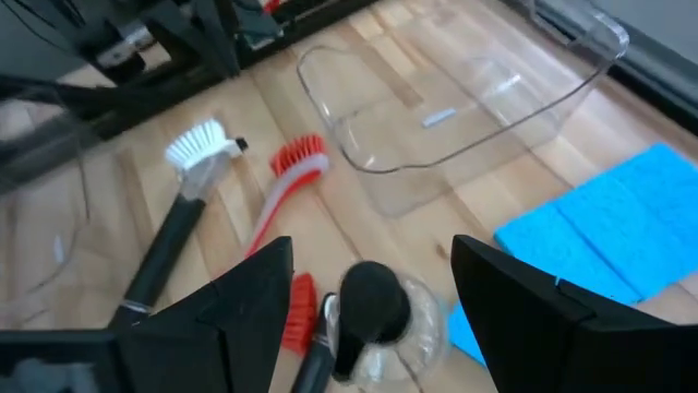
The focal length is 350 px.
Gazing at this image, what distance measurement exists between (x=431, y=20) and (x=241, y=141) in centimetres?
30.9

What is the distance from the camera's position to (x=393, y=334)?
15.9 cm

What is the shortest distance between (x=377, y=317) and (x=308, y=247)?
0.806ft

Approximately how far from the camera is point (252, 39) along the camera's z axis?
1.630 ft

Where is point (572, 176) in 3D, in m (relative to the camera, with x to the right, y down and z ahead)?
(0.224, -0.021, 0.351)

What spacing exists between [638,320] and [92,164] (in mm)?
568

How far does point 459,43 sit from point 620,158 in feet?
0.764

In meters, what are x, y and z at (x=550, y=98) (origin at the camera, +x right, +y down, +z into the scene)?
(0.227, -0.111, 0.395)

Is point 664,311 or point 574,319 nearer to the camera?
point 574,319

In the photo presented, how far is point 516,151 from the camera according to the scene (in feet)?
1.226

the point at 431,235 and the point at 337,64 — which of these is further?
the point at 337,64

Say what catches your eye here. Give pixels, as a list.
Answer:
- clear bottle (381,317)

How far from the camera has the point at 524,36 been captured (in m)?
0.447

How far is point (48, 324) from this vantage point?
368 millimetres

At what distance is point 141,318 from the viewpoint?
0.341m

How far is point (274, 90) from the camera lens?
0.478 meters

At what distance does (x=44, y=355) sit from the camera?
0.107 ft

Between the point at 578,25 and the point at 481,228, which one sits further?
the point at 578,25
